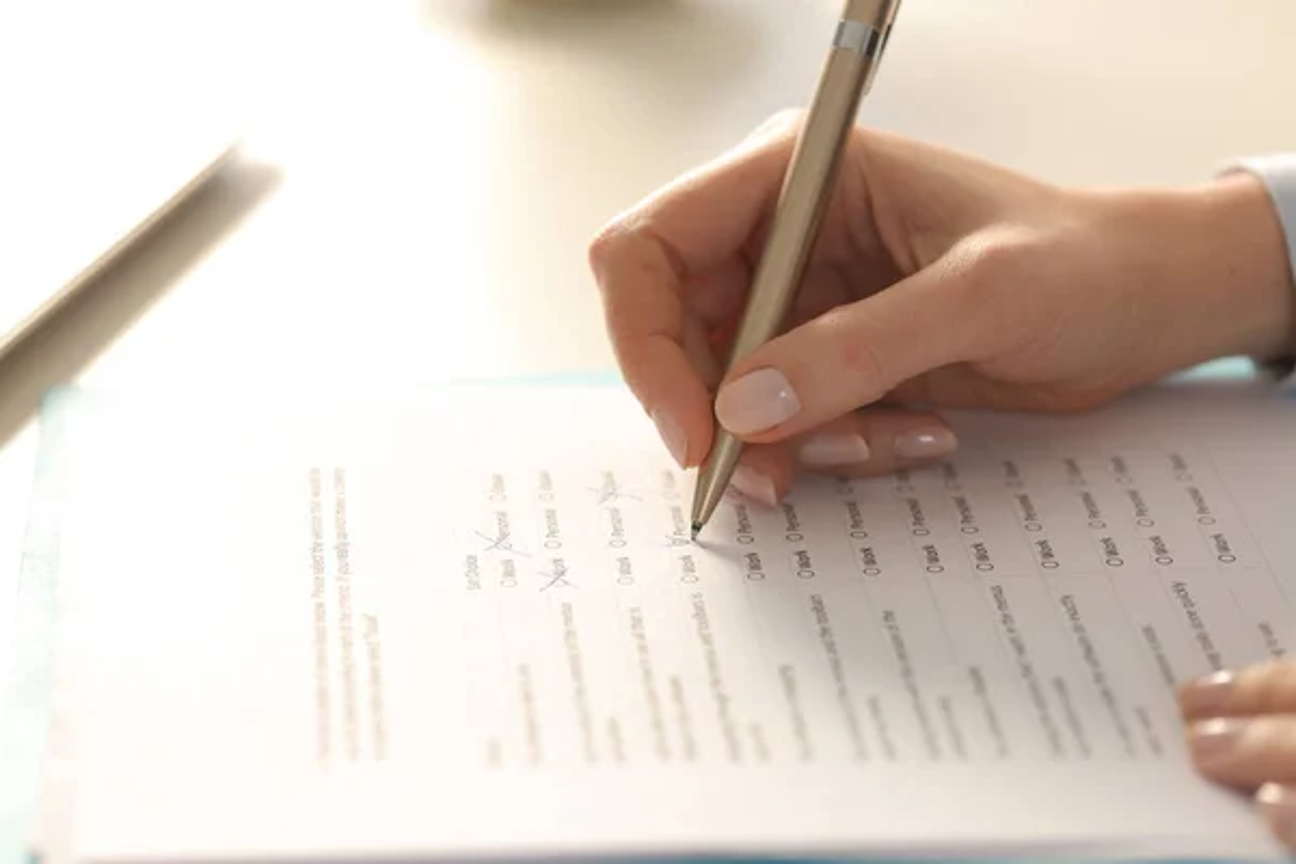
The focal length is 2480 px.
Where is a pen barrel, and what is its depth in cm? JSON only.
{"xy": [806, 195], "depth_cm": 50.9}
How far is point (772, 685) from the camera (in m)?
0.466
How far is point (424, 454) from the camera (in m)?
0.521
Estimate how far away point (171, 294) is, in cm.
58.6
